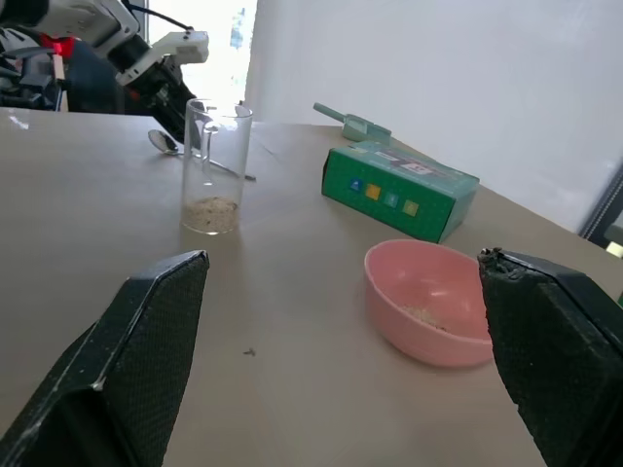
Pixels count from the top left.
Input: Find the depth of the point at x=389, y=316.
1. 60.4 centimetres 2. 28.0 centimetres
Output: 2
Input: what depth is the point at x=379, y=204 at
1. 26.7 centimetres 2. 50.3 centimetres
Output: 2
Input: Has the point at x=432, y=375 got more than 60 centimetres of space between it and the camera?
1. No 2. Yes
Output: 1
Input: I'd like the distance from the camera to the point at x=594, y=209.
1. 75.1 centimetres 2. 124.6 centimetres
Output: 1
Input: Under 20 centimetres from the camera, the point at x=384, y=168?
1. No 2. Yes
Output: 1
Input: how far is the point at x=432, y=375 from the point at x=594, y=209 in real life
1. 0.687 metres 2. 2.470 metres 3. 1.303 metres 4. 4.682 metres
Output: 1
